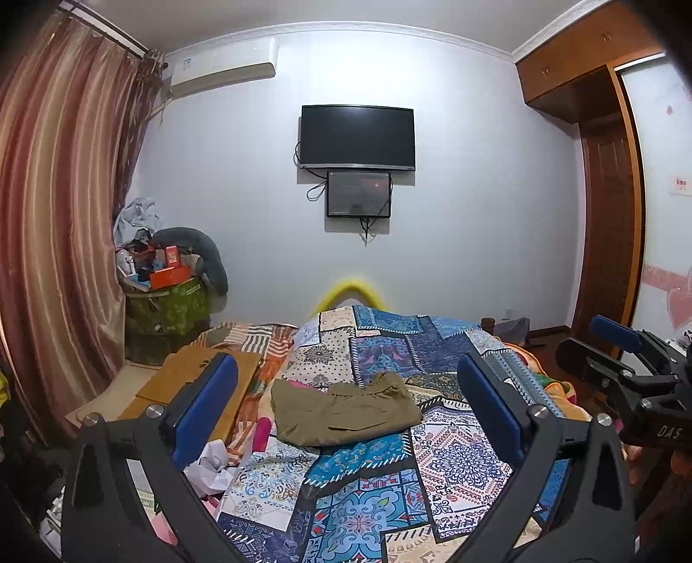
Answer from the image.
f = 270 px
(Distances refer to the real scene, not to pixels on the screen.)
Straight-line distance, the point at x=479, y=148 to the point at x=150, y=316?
~2.44 m.
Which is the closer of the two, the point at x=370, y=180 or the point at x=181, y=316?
The point at x=181, y=316.
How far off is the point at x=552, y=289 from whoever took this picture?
~1.85 m.
